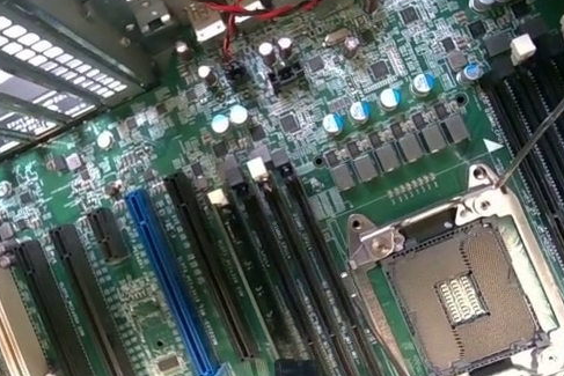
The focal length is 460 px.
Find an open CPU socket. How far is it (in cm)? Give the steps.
Position in the image: (464, 294)
Opposite edges: (409, 332), (550, 268)
Size in the image = √((550 - 409)² + (332 - 268)²) = 155 px
Actual size ≈ 6.6 cm
Depth = focal length · actual size / size in the image = 460 · 6.6 / 155 = 19.6 cm
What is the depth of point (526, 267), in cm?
19.4
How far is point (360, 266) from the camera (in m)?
0.203
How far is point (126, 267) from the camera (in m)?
0.219
